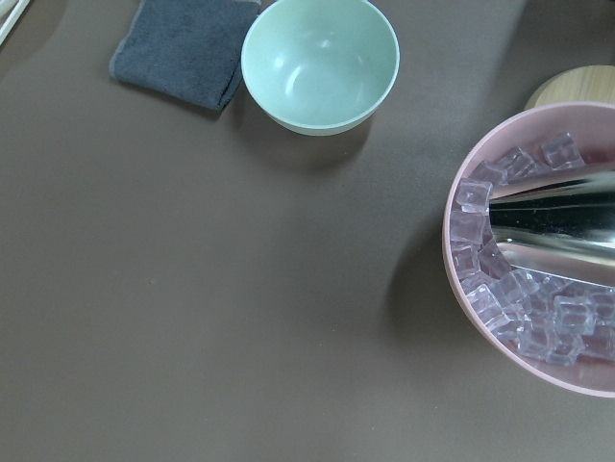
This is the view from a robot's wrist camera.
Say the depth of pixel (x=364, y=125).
Roughly 423 millimeters

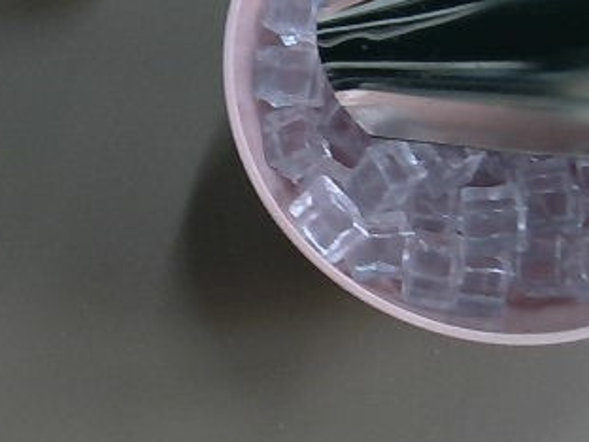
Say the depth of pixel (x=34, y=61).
Roughly 413 millimeters

